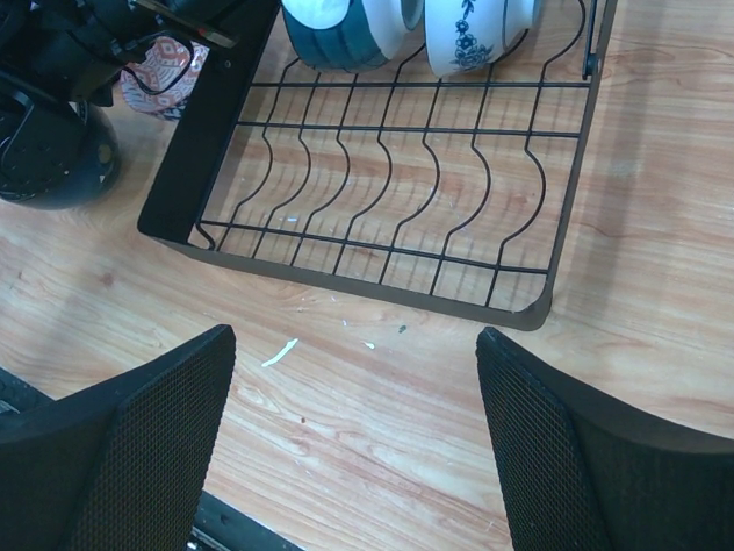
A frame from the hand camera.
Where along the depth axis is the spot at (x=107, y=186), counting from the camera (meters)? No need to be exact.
0.49 m
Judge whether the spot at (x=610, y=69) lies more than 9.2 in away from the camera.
yes
